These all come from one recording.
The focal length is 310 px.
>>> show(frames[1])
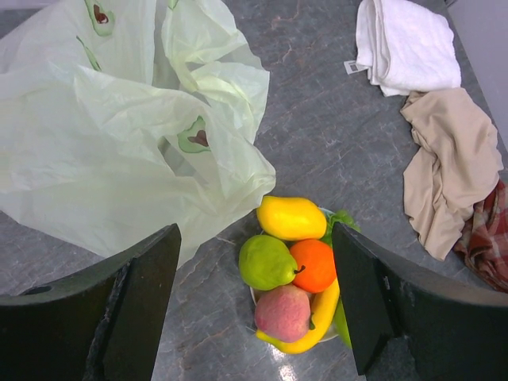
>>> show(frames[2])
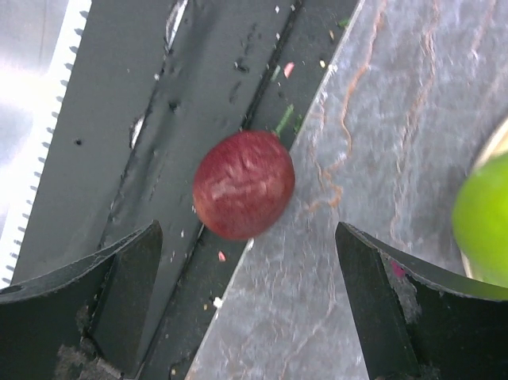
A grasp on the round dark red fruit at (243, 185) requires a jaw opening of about 2.4 in.
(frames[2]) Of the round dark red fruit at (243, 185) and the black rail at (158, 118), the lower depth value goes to the round dark red fruit.
